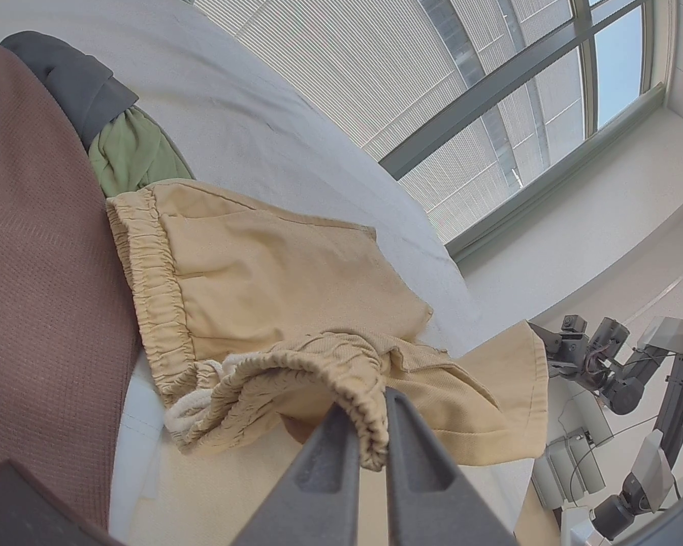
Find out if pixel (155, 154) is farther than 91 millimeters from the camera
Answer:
yes
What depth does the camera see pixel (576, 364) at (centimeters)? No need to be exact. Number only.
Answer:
32
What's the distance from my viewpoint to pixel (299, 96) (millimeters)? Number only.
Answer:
840
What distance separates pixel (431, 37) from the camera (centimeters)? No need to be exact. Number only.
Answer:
91
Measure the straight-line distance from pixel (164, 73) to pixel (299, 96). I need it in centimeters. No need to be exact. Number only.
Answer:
68
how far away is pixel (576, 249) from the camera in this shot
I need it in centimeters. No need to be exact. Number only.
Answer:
152
